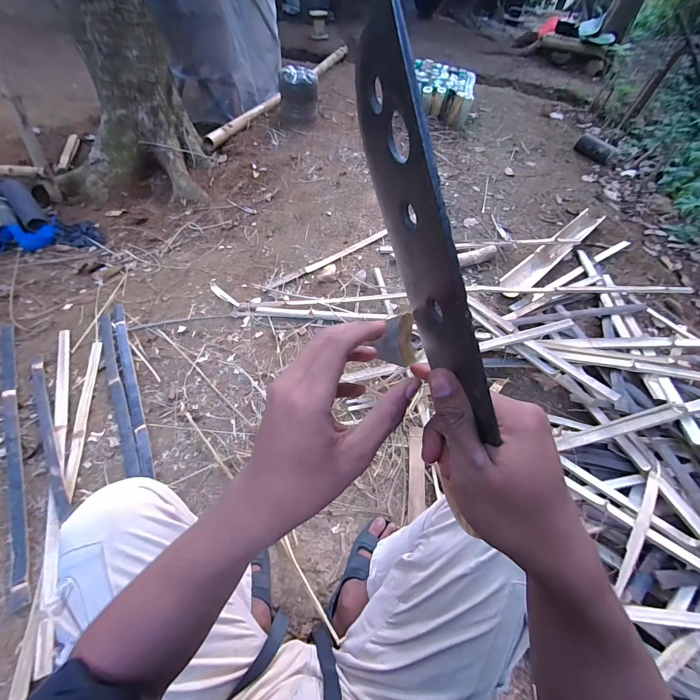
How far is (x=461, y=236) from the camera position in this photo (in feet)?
4.905

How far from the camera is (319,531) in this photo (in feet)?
2.535

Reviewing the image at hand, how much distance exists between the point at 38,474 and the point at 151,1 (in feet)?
7.560

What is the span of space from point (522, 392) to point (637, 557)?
1.525 feet

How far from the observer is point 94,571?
361 mm

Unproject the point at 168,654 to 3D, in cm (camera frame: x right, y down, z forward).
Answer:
(-13.5, 22.6, 24.2)

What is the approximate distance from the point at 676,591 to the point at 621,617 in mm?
771

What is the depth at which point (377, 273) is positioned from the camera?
1316 mm

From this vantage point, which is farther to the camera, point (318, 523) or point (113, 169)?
point (113, 169)

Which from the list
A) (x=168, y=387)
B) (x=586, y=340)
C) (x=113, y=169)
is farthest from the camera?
(x=113, y=169)

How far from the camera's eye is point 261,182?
1697 mm

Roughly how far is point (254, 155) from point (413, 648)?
82.71 inches

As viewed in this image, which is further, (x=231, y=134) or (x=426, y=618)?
(x=231, y=134)

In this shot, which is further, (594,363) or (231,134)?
(231,134)

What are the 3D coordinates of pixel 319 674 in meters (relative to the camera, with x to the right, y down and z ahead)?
(-0.040, 0.429, 0.433)

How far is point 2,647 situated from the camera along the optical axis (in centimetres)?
63.6

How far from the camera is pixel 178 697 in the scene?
0.369m

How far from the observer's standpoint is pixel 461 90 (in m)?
2.090

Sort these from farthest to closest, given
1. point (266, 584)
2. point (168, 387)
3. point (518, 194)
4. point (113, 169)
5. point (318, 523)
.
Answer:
point (518, 194) → point (113, 169) → point (168, 387) → point (318, 523) → point (266, 584)

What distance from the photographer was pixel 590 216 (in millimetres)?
1658

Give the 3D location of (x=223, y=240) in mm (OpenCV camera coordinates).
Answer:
(-560, -485, 1447)

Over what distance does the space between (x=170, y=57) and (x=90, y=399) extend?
2.181 m

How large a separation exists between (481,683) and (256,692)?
0.274 meters
